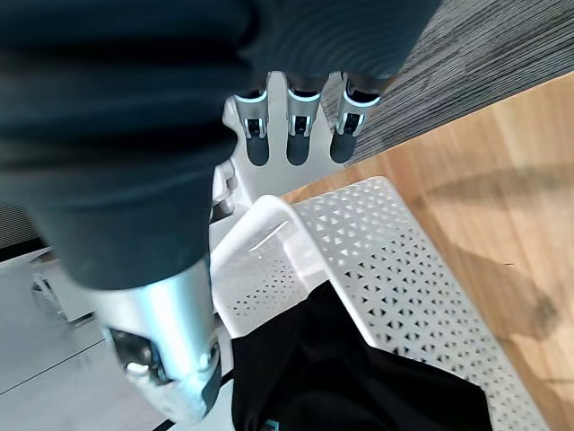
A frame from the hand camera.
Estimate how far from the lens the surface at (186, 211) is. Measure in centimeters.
roughly 6.5 centimeters
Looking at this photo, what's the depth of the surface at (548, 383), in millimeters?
roughly 227 millimeters
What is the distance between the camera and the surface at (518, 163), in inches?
roughly 7.8 inches
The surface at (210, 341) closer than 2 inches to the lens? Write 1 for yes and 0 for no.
0
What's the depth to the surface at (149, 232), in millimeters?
roughly 62 millimeters
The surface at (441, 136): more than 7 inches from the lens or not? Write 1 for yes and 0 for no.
1
